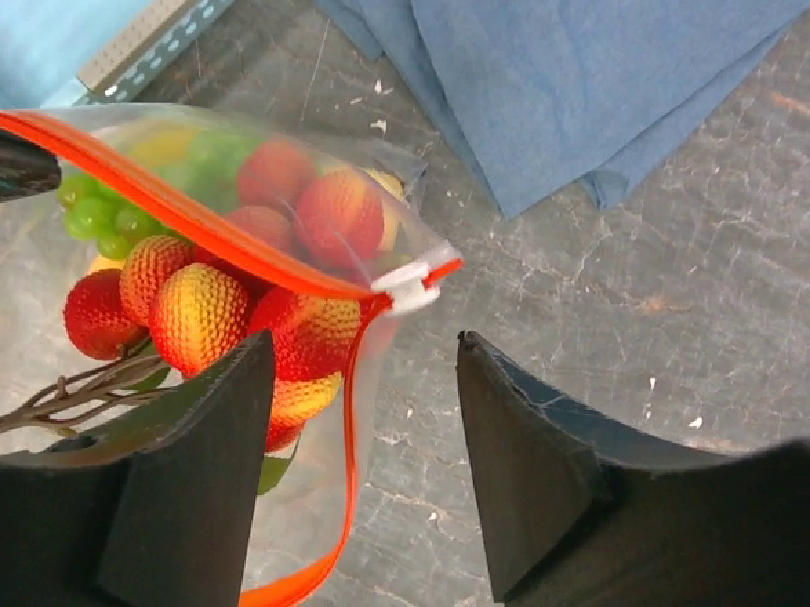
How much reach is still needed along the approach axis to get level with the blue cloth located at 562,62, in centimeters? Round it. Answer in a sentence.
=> The along-axis distance from the fingertips to the blue cloth located at 562,62 works out to 24 cm.
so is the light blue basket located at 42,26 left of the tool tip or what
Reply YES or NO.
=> YES
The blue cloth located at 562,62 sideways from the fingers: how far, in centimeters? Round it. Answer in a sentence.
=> The side-to-side move that centers the gripper on the blue cloth located at 562,62 is 13 cm right.
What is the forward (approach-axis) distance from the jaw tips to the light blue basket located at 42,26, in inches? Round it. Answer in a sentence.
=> The light blue basket located at 42,26 lies ahead of the gripper tips, along the gripper axis, by 10 in.
